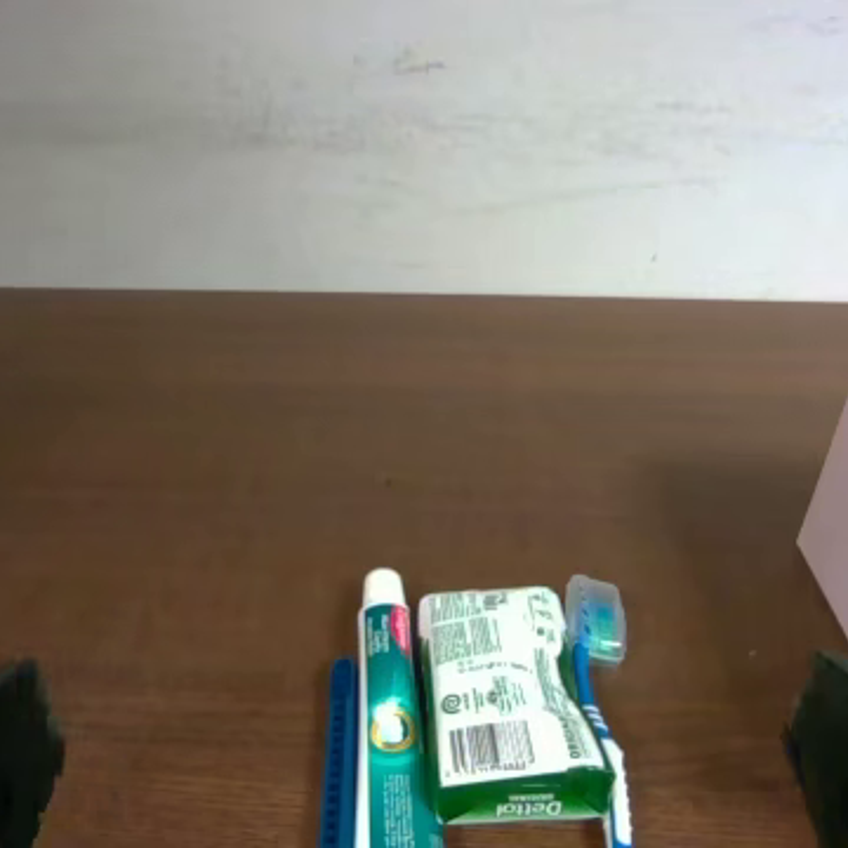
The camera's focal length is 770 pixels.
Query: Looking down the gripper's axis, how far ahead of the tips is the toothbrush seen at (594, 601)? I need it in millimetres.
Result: ~184 millimetres.
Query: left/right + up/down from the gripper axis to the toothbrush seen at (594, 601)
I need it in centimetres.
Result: Right 6.9 centimetres; down 13.4 centimetres.
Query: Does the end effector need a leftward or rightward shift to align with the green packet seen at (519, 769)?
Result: Right.
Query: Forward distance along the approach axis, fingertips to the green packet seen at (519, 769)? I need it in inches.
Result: ~3.7 inches.
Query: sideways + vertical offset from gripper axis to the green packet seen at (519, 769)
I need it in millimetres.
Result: Right 28 millimetres; down 126 millimetres.
